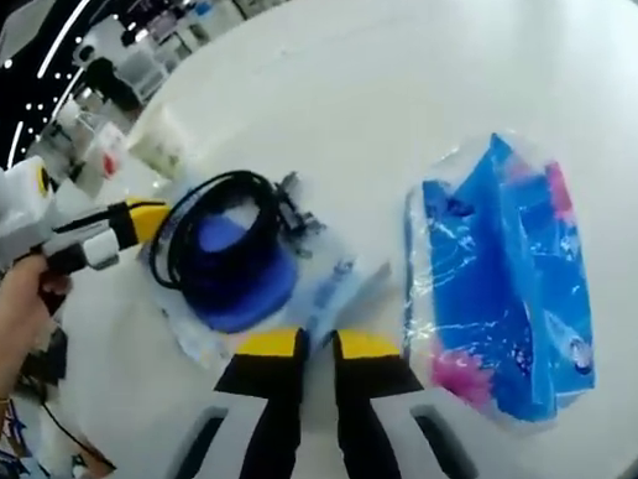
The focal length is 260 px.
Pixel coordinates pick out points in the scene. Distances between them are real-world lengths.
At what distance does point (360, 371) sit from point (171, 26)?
3628 mm

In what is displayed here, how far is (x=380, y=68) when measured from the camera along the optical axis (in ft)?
0.736

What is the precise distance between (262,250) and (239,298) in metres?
0.034

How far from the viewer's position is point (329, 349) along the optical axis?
0.133m

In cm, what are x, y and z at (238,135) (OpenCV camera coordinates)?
(-9.0, -11.4, 26.5)

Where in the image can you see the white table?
(434, 60)

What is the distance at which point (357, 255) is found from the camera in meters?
0.151

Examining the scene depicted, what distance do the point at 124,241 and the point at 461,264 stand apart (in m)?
0.238

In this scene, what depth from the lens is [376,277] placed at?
0.461 ft

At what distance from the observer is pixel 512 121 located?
0.464 feet

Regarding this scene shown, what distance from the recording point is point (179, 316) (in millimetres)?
178

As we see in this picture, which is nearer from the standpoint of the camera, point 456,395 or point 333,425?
point 456,395

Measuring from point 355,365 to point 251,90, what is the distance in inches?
13.76

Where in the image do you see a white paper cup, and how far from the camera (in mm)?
[160,144], 215 mm

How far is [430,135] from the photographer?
0.544ft

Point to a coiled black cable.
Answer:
[168,251]

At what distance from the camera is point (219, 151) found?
26.5 cm

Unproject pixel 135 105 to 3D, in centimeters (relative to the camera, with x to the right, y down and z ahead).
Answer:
(-217.6, -151.6, 222.7)

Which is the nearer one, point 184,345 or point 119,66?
point 184,345

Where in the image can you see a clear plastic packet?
[329, 276]

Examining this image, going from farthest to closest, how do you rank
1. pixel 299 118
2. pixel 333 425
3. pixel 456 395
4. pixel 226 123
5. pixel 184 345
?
1. pixel 226 123
2. pixel 299 118
3. pixel 184 345
4. pixel 333 425
5. pixel 456 395
